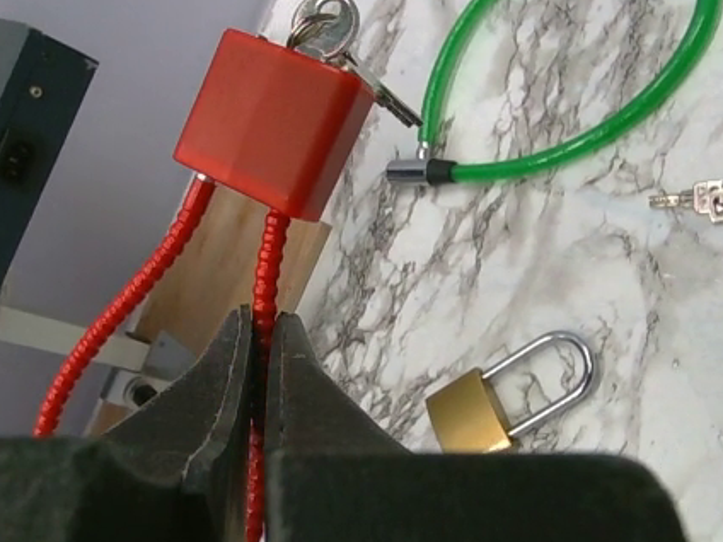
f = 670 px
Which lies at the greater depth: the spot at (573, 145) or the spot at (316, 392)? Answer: The spot at (573, 145)
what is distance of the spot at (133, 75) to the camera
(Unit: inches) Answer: 27.4 inches
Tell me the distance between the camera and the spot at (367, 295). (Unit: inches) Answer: 21.6 inches
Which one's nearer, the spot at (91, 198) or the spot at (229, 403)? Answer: The spot at (229, 403)
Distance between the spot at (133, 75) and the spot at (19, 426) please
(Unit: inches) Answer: 16.6 inches
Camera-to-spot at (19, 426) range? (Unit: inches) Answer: 29.1 inches
